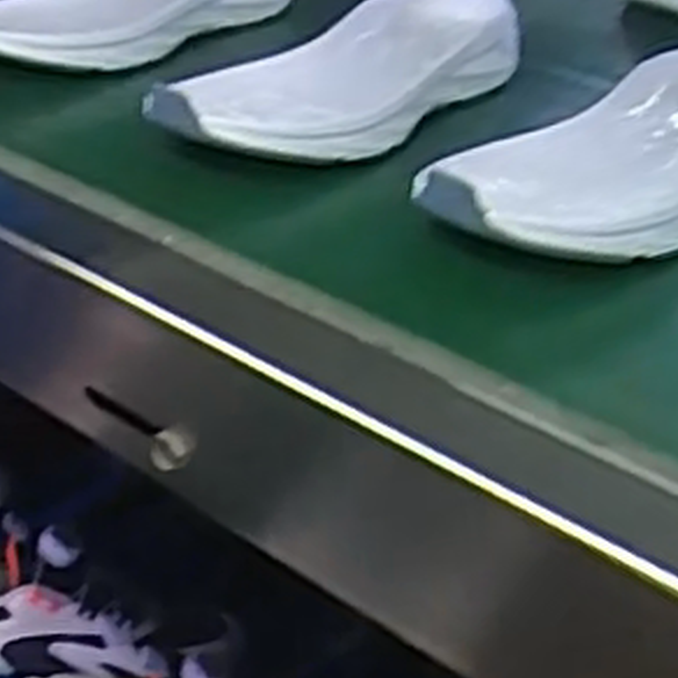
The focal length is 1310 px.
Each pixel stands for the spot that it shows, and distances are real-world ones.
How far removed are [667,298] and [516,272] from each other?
5.8 cm

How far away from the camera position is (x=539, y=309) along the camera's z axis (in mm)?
507

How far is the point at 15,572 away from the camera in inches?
32.28

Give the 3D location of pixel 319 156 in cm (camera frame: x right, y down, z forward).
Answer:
(-0.9, -7.8, 57.5)

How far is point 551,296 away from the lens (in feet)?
1.678

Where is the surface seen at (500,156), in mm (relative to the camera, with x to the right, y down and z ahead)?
(65, -74, 551)

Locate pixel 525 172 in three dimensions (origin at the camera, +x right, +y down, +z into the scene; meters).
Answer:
(0.074, -0.066, 0.540)

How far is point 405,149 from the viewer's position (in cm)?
60.3

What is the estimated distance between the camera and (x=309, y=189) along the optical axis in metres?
0.585

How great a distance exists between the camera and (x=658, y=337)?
18.46 inches

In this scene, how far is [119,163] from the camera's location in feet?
2.014

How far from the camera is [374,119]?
59.0 cm

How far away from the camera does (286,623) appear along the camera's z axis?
862 mm
